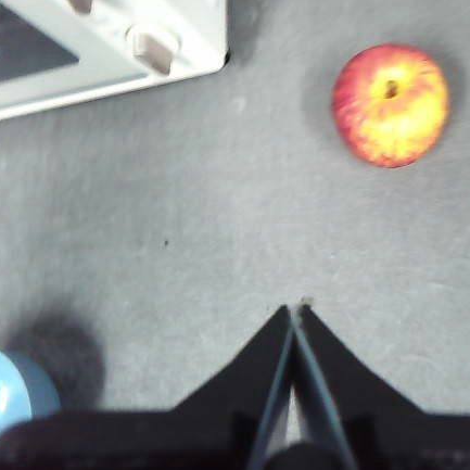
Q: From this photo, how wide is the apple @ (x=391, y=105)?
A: 0.072 metres
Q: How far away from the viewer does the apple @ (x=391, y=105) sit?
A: 0.298 metres
